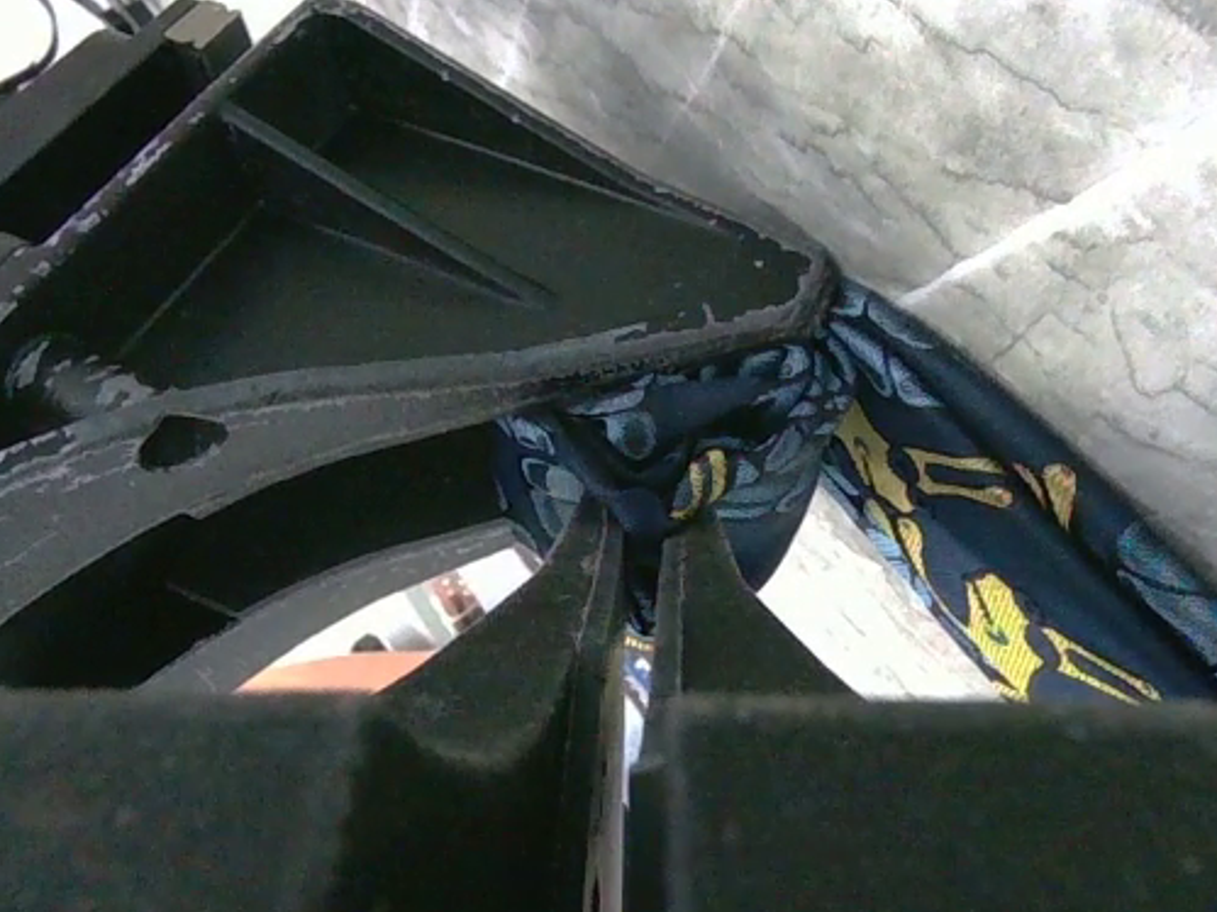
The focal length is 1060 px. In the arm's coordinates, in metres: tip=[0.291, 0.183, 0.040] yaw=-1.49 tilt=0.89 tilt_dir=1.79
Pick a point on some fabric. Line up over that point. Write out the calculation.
Fabric: at (869, 413)
Where the gripper would land: (836, 382)
Offset right in the picture ≈ 0.012 m
Offset up in the picture ≈ 0.012 m (measured parallel to the ground, though from here the point appears below the landing spot)
Picture right, in the arm's axes = (cos(yaw), sin(yaw)) = (cos(-1.49), sin(-1.49)) = (0.081, -0.997)
Picture up, in the arm's axes = (-sin(yaw), cos(yaw)) = (0.997, 0.081)
Move = offset right × picture right + offset up × picture up = 0.012 × (0.081, -0.997) + 0.012 × (0.997, 0.081) = (0.013, -0.011) m
New position = tip + move = (0.291, 0.183) + (0.013, -0.011) = (0.304, 0.172) m
Distance to move = √(0.013² + (-0.011)²) = 0.017 m
Lined up already (within 0.02 m)? 0.017 < 0.02, so yes
